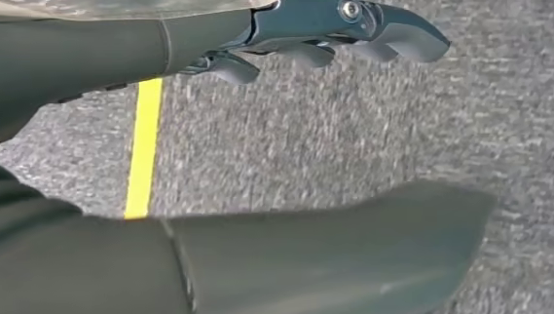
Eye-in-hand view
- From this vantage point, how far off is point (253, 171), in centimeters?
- Estimated at 63.5 centimeters.
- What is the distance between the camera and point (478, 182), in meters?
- 0.510 meters or so.
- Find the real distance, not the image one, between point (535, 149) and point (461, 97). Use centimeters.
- 11.0 centimeters or so.
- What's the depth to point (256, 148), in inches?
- The depth is 24.9 inches.
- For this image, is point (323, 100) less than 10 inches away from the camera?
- No.
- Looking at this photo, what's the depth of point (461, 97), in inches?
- Point (461, 97) sits about 20.3 inches away.
